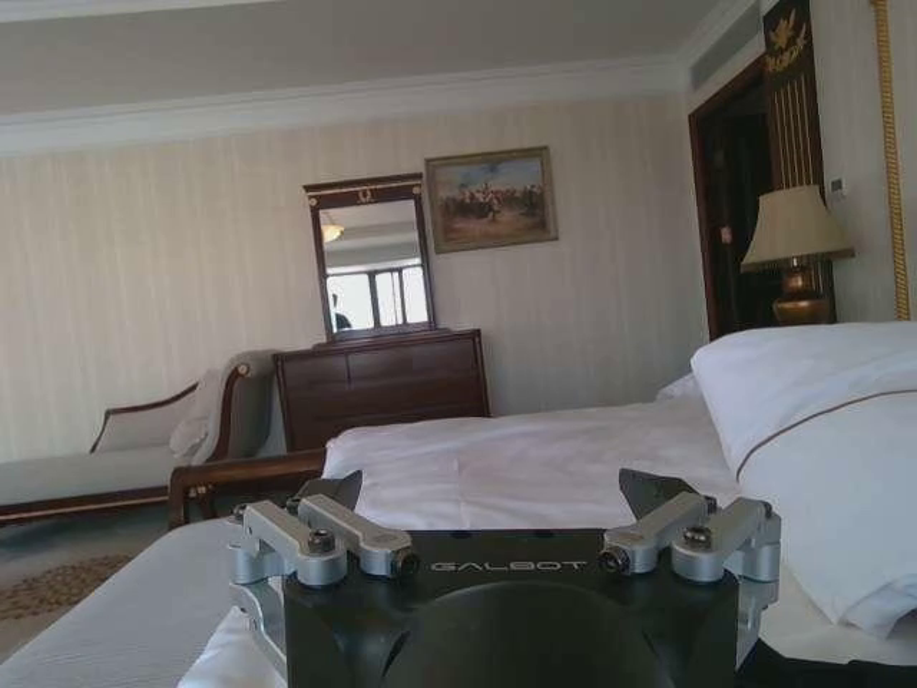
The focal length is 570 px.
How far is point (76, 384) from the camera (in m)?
3.53
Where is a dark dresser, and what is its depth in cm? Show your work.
Position in the image: (399, 379)
Opposite edges: (281, 401), (483, 372)
Span in the image = √((483 − 281)² + (401 − 372)²) = 204 px
Real span ≈ 113.4 cm
Depth = focal length × real span ÷ span in the image = 570 × 113.4 ÷ 204 = 316.9 cm
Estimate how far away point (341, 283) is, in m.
3.57
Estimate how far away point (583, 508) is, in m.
0.83
